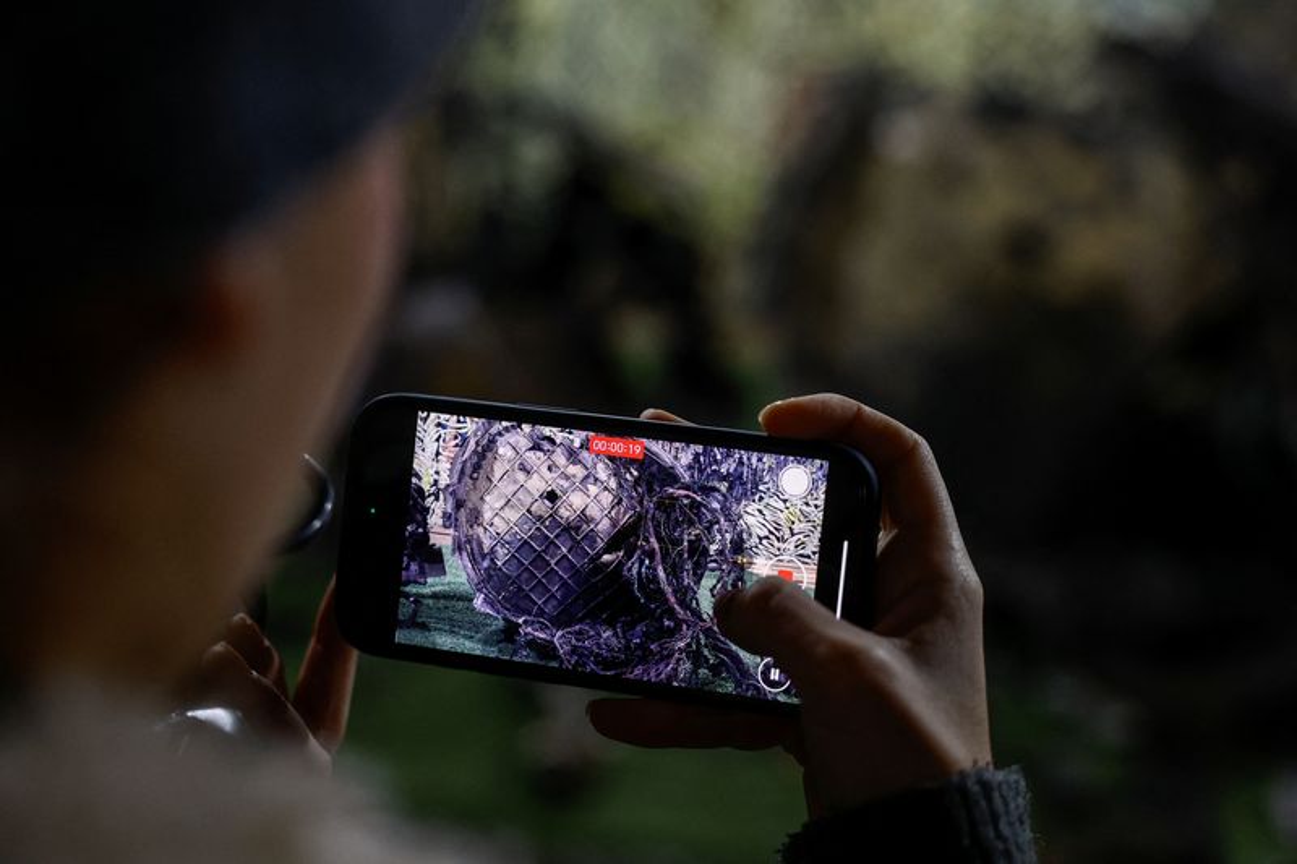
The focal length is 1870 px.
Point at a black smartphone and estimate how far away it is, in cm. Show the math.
Pixel: (590, 542)
Edge pixels: (342, 532), (873, 556)
Apparent span = √((873 − 342)² + (556 − 532)²) = 532 px
Actual span ≈ 14.3 cm
Depth = focal length × actual span / apparent span = 1870 × 14.3 / 532 = 50.3 cm
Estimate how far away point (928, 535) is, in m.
0.485
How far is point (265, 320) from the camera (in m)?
0.323
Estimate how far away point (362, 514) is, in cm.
50.4
